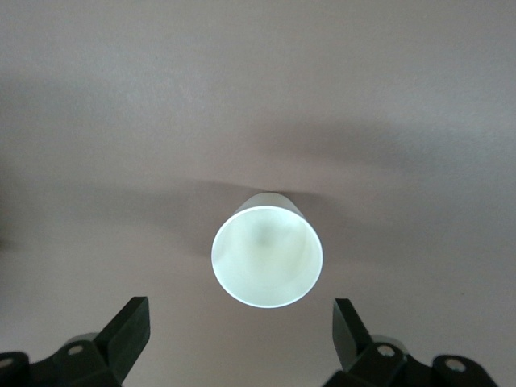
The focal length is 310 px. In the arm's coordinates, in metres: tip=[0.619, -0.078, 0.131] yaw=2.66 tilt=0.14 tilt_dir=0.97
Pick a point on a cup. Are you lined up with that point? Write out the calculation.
Cup: at (266, 249)
Going straight down, the gripper lands at: (251, 230)
Gap right in the image ≈ 0.013 m
Gap up in the image ≈ -0.019 m
Image right, in the arm's axes = (cos(yaw), sin(yaw)) = (cos(2.66), sin(2.66)) = (-0.886, 0.463)
Image up, in the arm's axes = (-sin(yaw), cos(yaw)) = (-0.463, -0.886)
Move = gap right * image right + gap up * image up = 0.013 * (-0.886, 0.463) + (-0.019) * (-0.463, -0.886) = (-0.003, 0.023) m
Target = tip + move = (0.619, -0.078) + (-0.003, 0.023) = (0.616, -0.055) m
Length of the move = sqrt((-0.003)^2 + 0.023^2) = 0.023 m
Lined up (within 0.02 m)? 0.023 >= 0.02, so no
